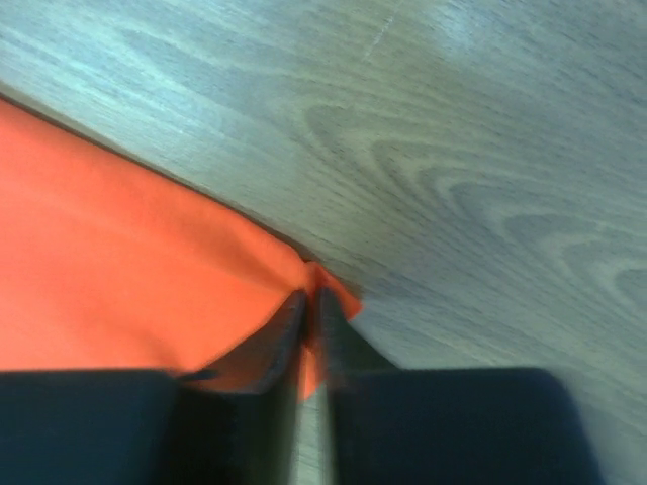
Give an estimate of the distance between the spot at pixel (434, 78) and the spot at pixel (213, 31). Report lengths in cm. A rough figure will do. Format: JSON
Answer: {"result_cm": 6}
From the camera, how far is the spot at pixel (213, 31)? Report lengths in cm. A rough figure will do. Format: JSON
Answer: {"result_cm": 11}
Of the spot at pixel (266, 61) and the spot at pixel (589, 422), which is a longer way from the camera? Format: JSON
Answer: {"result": "spot at pixel (589, 422)"}
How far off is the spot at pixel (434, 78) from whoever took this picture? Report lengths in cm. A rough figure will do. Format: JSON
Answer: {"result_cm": 11}
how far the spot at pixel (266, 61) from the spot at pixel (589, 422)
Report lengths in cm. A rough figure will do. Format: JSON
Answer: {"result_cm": 20}
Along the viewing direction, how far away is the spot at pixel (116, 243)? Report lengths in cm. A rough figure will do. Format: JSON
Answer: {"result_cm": 15}
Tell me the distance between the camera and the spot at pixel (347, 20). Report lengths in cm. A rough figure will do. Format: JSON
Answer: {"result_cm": 11}
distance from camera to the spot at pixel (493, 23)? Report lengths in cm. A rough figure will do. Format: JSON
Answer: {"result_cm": 10}
